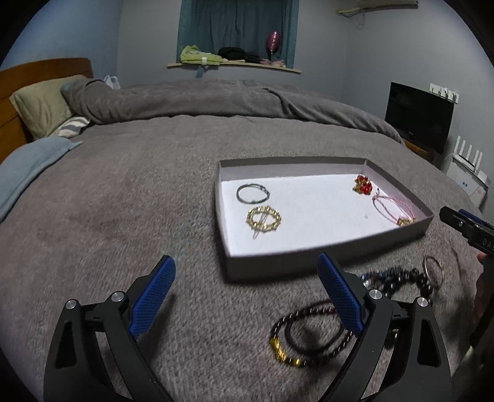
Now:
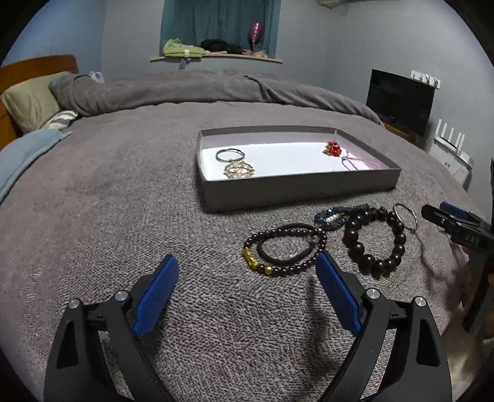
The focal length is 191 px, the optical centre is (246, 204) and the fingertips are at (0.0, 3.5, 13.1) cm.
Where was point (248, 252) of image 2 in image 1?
[276, 343]
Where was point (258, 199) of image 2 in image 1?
[288, 269]
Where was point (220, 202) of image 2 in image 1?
[244, 275]
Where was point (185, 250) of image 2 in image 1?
[206, 341]
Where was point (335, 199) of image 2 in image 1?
[368, 258]
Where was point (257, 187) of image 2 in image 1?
[287, 259]
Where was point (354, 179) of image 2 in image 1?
[387, 237]
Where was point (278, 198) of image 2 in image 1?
[310, 267]
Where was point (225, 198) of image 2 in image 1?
[250, 272]
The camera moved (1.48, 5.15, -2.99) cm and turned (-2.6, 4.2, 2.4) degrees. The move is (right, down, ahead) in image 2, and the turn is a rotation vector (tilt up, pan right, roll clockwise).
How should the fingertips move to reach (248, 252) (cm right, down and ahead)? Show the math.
Same point in image 1: (276, 343)
Lens distortion: too large to triangulate
Estimated depth ~ 13.5 cm
Right of the camera = (x - centre x) * depth / focal length = (248 - 246) * 13.5 / 191 = 0.1 cm
Down from the camera = (y - centre y) * depth / focal length = (252 - 204) * 13.5 / 191 = 3.4 cm
Offset = (right, down, depth) - fingertips = (0.1, 3.4, 13.5) - (0.0, 3.5, 13.1) = (0.1, -0.1, 0.4) cm
Between the fingers? yes
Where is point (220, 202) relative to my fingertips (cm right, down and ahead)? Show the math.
Same point in image 1: (244, 275)
Lens distortion: small
Corrected for the turn = (244, 275) rotated by (2.6, -4.2, -2.4) degrees = (233, 266)
Parallax in y = 266 - 202 = 64 px
Pixels from centre = 266 - 204 = 62 px
Depth = (focal length * move down - pixels from centre * move ahead) / parallax = (191 * 5.15 - 62 * (-2.99)) / 64 = (983.65 - (-185.38)) / 64 = 1169.03 / 64 = 18.3 cm
Right of the camera = (x - centre x) * depth / focal length = (220 - 246) * 18.3 / 191 = -2.5 cm
Down from the camera = (y - centre y) * depth / focal length = (202 - 204) * 18.3 / 191 = -0.2 cm
Offset = (right, down, depth) - fingertips = (-2.5, -0.2, 18.3) - (0.0, 3.5, 13.1) = (-2.5, -3.7, 5.2) cm
Between the fingers? no
